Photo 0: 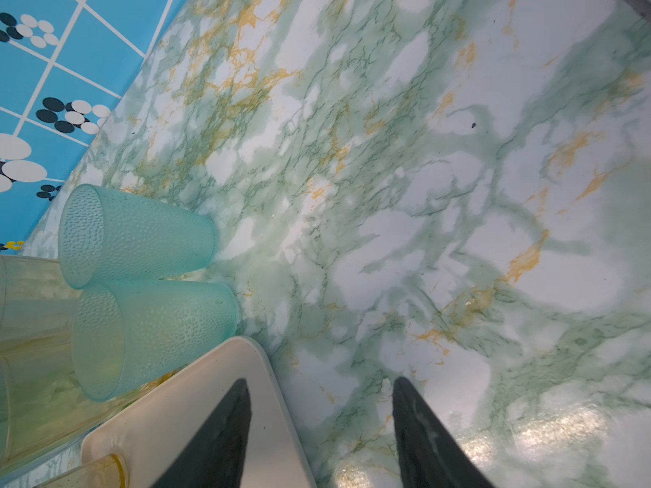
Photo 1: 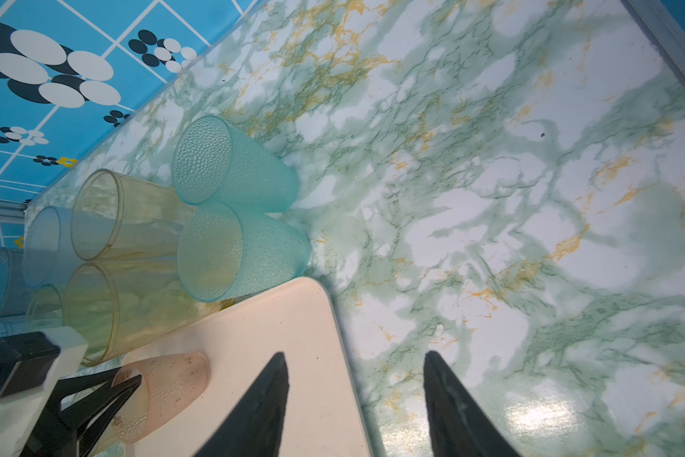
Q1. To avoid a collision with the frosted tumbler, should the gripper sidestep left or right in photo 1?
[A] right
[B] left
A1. [A]

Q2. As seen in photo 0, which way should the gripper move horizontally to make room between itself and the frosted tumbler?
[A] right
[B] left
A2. [A]

